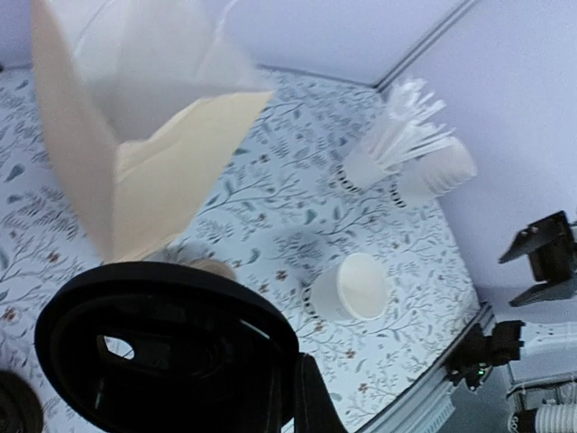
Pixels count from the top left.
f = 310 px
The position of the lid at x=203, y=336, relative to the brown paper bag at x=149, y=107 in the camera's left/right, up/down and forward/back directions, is 12.6 cm right, 15.2 cm down and 21.8 cm back.
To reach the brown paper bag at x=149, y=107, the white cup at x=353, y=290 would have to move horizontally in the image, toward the left.
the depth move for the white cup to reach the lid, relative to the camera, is closer
